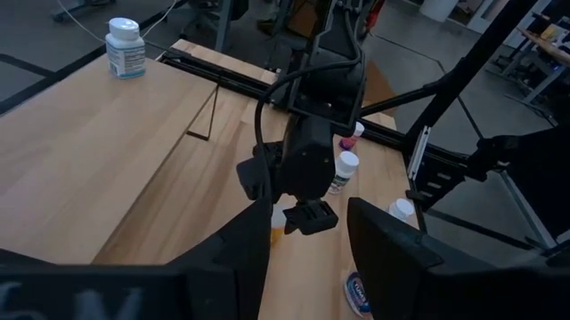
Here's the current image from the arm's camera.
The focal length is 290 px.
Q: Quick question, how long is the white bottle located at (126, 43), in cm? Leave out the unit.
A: 9.0
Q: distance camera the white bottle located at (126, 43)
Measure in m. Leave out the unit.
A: 0.438
